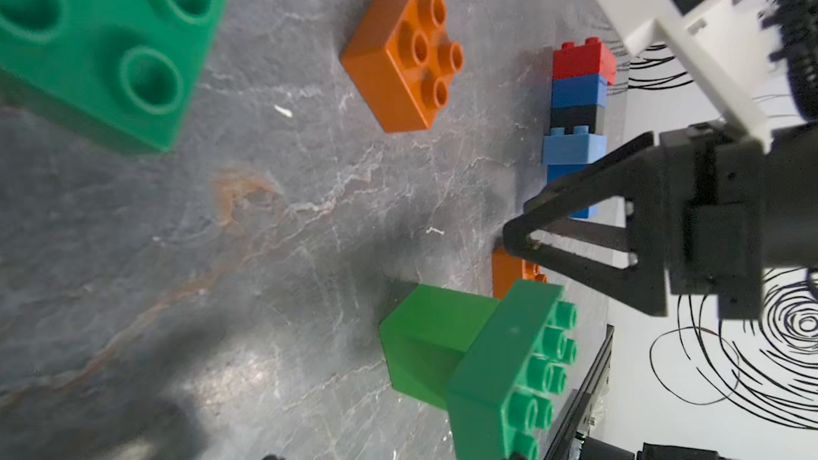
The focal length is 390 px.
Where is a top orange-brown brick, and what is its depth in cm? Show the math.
Location: (400, 59)
Edges: (373, 0), (441, 108)
Size in pixels = √((441 - 373)² + (108 - 0)²) = 128 px
Actual size ≈ 4.1 cm
Distance from the camera = focal length · actual size / size in pixels = 390 · 4.1 / 128 = 12.5 cm
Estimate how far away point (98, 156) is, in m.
0.076
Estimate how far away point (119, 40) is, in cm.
6.0
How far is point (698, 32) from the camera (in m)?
0.155
